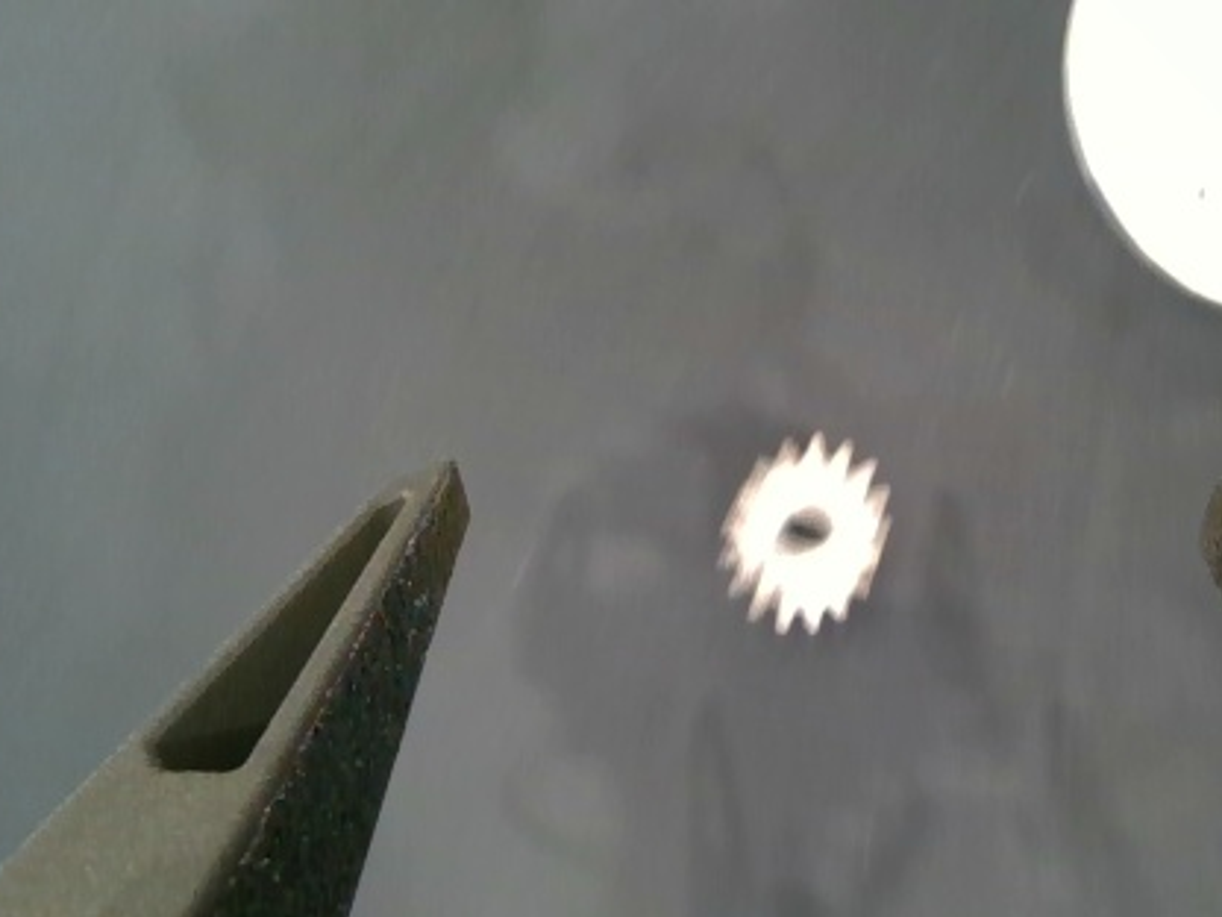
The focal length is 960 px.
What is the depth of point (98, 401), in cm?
26.1
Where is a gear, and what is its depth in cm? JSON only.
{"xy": [803, 530], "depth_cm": 26.5}
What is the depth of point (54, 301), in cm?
25.8
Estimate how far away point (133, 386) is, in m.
0.26
